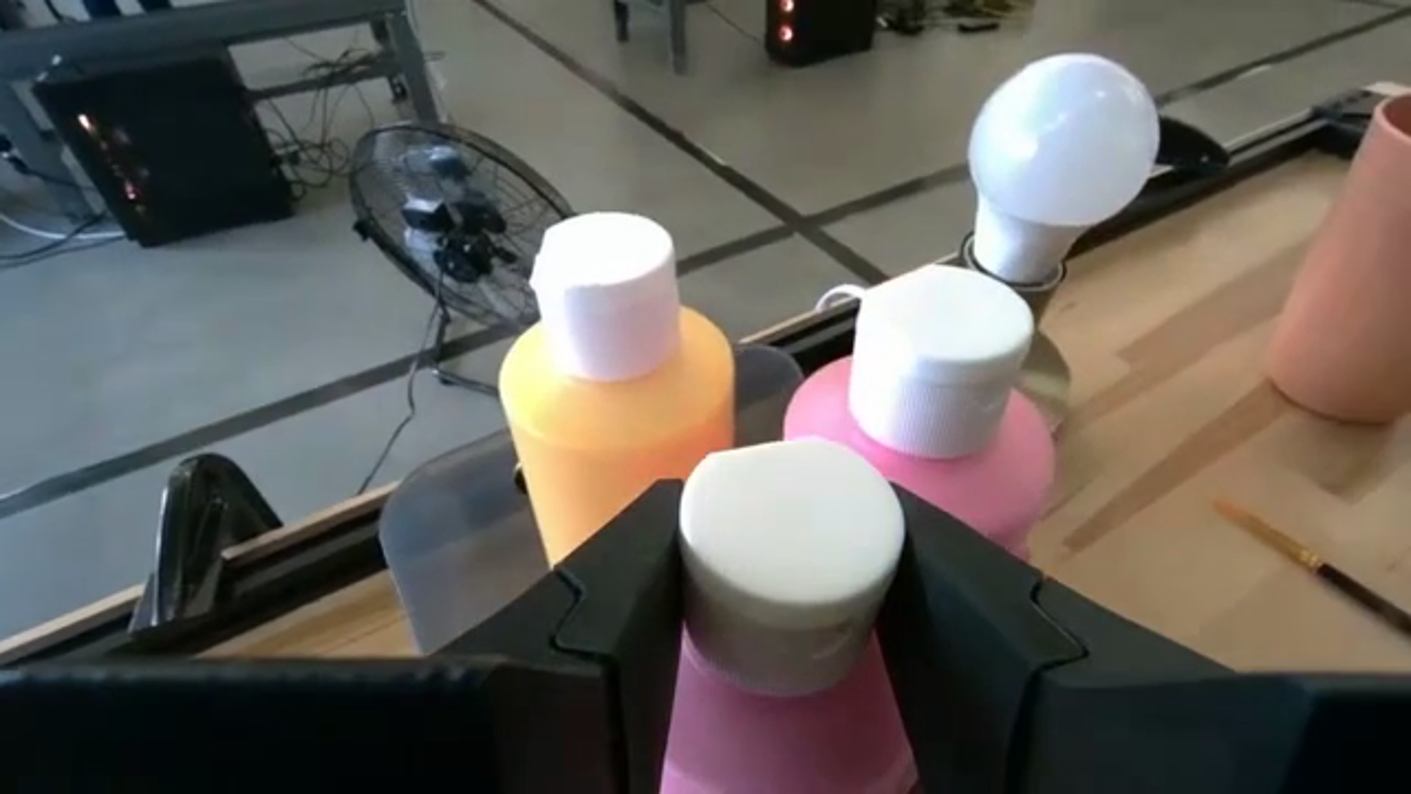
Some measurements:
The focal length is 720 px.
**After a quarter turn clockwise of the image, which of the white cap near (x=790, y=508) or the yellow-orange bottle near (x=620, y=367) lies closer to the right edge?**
the yellow-orange bottle

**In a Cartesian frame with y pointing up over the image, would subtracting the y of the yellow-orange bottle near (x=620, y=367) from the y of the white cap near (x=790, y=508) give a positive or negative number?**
negative

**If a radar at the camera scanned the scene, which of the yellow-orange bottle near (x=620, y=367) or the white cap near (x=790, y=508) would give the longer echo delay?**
the yellow-orange bottle

